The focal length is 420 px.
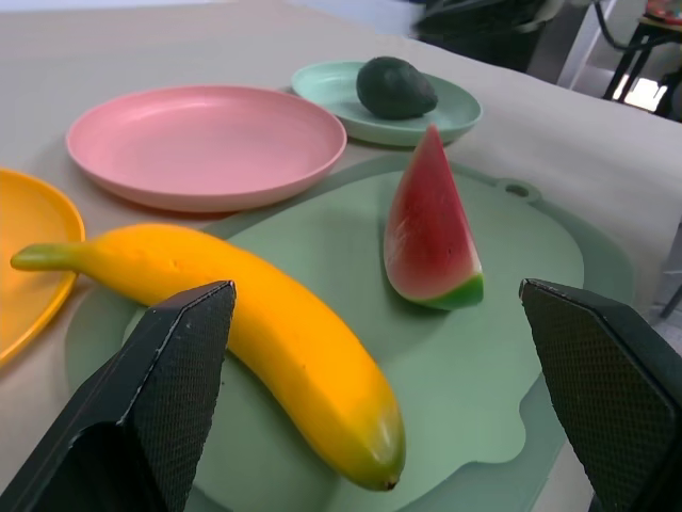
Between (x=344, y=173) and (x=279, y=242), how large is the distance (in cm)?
10.1

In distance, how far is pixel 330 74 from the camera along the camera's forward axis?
46.5 cm

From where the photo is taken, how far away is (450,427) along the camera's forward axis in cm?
16.4

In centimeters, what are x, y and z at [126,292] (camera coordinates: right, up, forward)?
(-9.0, -1.5, 17.5)

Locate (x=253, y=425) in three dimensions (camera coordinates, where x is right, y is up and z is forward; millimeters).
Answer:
(-33, -62, 155)

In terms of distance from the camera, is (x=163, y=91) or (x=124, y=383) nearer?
(x=124, y=383)

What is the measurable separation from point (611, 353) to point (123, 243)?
0.576ft

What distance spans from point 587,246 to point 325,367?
0.224 metres

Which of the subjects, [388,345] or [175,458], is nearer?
[175,458]

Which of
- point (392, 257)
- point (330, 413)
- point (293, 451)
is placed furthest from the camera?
point (392, 257)

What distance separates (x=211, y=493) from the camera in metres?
0.134

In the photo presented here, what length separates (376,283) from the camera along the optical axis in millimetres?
226

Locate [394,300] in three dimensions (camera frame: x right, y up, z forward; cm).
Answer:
(2.7, -2.2, 21.8)

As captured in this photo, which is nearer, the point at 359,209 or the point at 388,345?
the point at 388,345

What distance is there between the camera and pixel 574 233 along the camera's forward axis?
290 millimetres

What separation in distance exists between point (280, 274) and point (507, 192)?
0.717ft

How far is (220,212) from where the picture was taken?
0.258 m

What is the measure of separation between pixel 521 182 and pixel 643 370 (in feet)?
0.996

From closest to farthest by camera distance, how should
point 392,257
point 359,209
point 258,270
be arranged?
1. point 258,270
2. point 392,257
3. point 359,209

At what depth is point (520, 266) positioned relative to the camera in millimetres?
252

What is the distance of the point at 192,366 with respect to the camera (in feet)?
0.244

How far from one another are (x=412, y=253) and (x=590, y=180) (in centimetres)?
24.3

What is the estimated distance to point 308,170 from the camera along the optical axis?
0.985 ft
